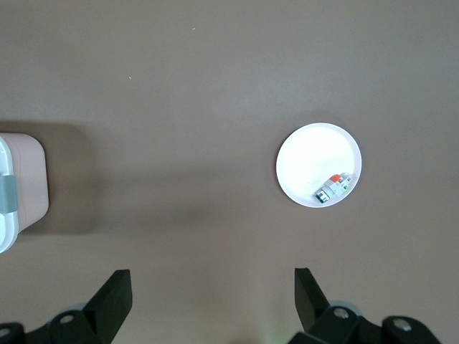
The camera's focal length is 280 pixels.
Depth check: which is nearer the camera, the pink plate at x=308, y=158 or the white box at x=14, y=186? The white box is closest.
